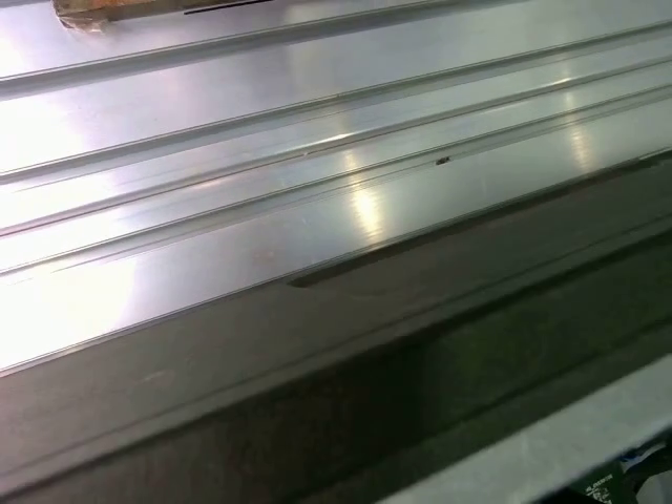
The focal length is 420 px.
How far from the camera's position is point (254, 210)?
0.211 metres

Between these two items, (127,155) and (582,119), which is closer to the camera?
(127,155)

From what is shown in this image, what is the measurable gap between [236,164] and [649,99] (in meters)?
0.268

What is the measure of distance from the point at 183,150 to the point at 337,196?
3.13 inches

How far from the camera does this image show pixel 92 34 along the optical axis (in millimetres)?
186

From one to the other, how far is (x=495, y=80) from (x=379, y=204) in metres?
0.102

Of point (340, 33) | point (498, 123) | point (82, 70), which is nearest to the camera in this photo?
point (82, 70)

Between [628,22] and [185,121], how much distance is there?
27.7cm

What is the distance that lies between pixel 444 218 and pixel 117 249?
170mm

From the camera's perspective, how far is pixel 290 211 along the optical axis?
0.215 metres

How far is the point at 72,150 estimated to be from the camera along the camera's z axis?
18.3cm

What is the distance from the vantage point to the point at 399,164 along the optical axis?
22.9cm

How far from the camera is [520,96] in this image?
0.245 metres

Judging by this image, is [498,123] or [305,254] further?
[498,123]

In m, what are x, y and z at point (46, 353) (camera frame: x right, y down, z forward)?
(-0.129, 0.044, 0.186)

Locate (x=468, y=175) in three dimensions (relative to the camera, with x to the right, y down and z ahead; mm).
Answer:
(78, -46, 239)

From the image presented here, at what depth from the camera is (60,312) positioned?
0.188m

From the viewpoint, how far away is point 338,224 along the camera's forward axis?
22.0 centimetres

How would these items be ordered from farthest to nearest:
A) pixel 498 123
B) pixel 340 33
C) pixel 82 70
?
pixel 498 123 > pixel 340 33 > pixel 82 70

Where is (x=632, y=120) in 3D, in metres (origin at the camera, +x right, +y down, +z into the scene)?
(0.194, -0.088, 0.267)

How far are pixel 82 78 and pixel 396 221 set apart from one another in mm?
165

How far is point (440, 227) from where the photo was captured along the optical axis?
0.235 meters

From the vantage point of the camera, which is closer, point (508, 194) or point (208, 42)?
point (208, 42)
